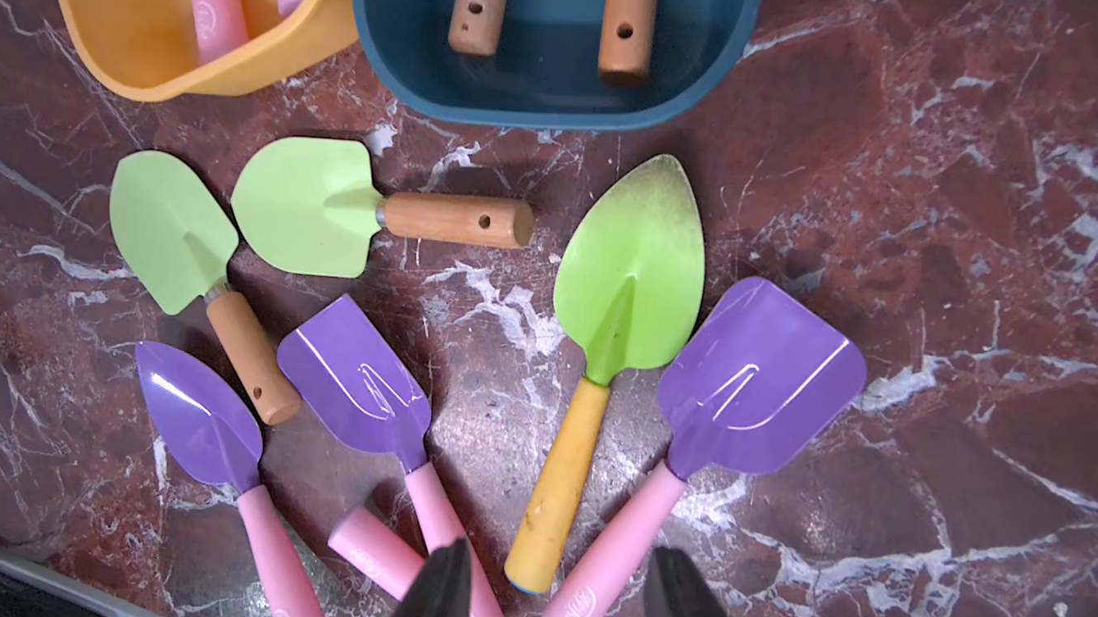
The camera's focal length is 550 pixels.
(1) Would light from a torch held at the purple blade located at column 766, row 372 have to travel right or left across the picture to reach the wooden handle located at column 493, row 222? Answer in JSON.
Solution: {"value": "left"}
(2) Which side of the purple blade is the inner side, facing the wooden handle, in the image, right or left? Answer in JSON.
Solution: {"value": "left"}
